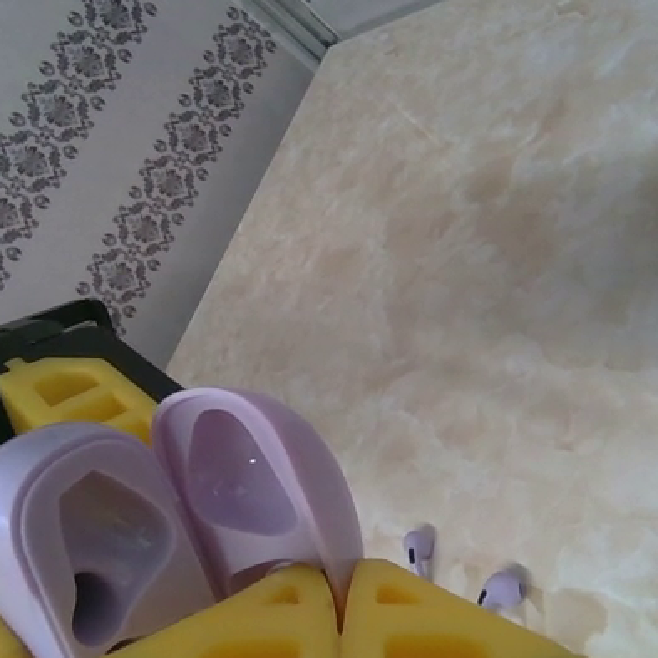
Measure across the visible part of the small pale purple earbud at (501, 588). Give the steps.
Actual size ≈ 1.8 cm
Edge pixels: (483, 588), (524, 588)
Size in the image = 524 - 483 = 41 px
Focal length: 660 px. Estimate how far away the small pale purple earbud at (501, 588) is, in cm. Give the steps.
Distance = focal length * actual size / size in the image = 660 * 1.8 / 41 = 29.0 cm
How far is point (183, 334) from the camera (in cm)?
77.9
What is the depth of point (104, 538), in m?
0.084
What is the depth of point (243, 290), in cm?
64.3
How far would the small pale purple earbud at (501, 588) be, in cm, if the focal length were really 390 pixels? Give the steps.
Distance = focal length * actual size / size in the image = 390 * 1.8 / 41 = 17.1 cm
